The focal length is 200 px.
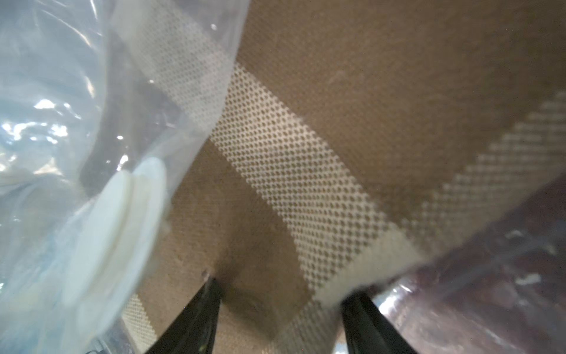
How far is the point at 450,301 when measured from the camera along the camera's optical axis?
0.325 feet

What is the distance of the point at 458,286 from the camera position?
0.319ft

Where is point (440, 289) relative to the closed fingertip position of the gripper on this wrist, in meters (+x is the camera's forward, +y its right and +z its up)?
(0.006, 0.082, -0.004)

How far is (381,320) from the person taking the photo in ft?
0.222

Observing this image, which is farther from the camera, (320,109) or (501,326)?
(501,326)

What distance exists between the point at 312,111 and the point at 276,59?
2.2 centimetres

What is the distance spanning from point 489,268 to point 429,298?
0.030 m

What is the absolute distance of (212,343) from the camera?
0.280ft

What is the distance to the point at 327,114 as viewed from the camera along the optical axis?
0.223 ft

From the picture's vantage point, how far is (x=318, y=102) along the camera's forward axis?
0.225 feet

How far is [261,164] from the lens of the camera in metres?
0.083

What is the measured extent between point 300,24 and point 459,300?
13.6 cm

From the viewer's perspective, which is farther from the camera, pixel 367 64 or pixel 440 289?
pixel 440 289

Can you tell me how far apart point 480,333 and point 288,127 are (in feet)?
0.417

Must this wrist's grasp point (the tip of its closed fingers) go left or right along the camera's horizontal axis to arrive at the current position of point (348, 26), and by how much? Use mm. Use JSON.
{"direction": "right", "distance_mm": 22}

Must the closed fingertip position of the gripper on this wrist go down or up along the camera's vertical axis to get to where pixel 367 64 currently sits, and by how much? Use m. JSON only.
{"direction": "up", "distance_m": 0.083}

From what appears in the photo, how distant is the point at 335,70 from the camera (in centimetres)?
6.6

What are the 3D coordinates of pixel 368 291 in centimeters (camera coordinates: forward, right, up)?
(8.1, 3.7, -4.5)

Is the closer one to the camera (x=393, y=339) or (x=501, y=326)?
(x=393, y=339)

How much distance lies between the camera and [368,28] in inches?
2.43

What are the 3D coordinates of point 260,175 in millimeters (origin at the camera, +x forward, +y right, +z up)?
(85, -8, -1)

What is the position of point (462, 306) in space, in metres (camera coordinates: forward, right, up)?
(0.097, 0.090, -0.060)

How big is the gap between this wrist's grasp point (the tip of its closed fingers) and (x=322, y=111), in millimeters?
77

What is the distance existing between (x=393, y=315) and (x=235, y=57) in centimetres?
14.6
